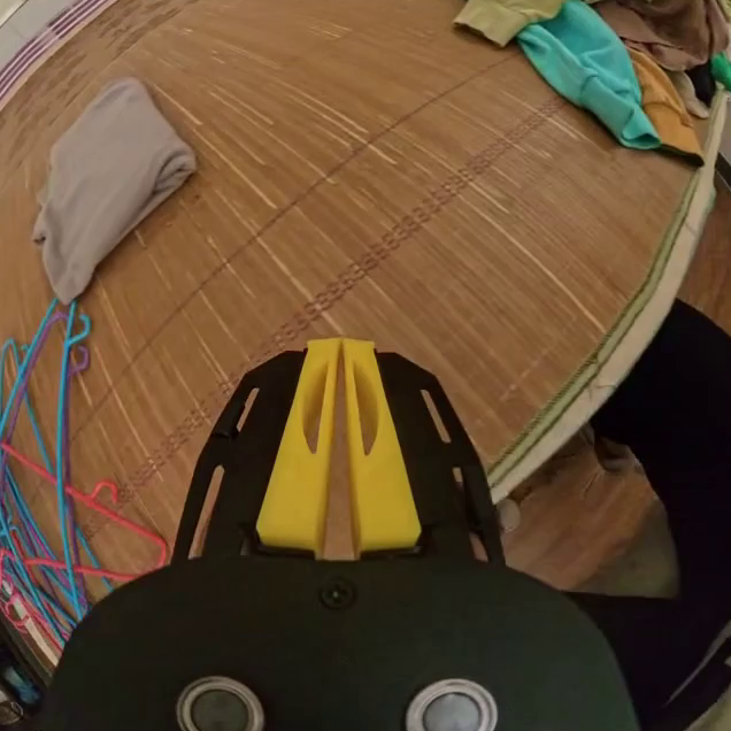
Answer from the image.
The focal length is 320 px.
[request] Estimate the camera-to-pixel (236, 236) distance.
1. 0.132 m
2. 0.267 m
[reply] 2.
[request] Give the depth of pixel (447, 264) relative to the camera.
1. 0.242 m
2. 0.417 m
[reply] 1.
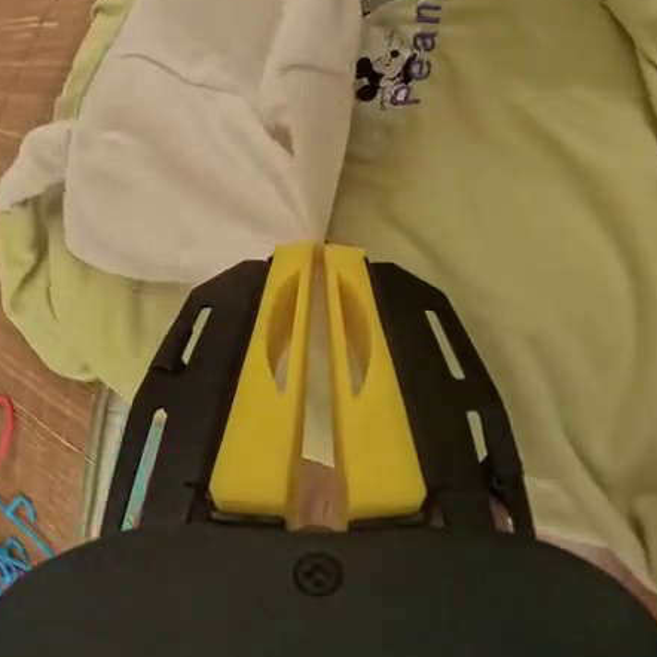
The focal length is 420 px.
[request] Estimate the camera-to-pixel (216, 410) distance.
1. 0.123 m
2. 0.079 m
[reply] 2.
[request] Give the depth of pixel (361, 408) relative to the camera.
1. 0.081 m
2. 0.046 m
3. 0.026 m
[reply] 1.
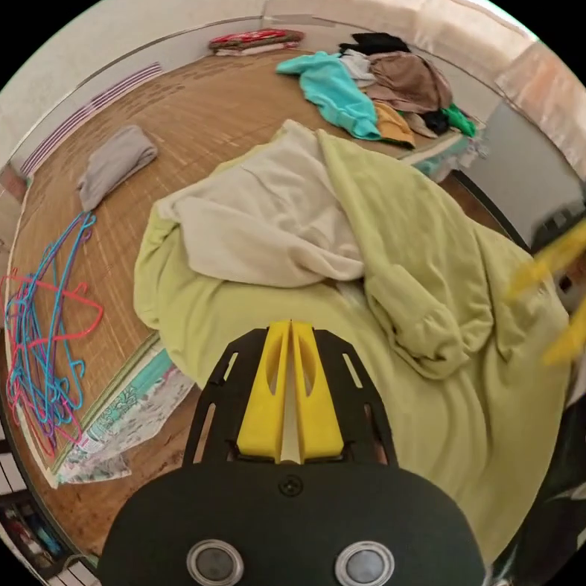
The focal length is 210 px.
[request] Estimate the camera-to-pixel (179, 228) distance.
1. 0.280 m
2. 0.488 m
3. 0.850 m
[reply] 1.
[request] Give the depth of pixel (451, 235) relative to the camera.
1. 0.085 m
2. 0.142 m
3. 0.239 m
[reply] 3.
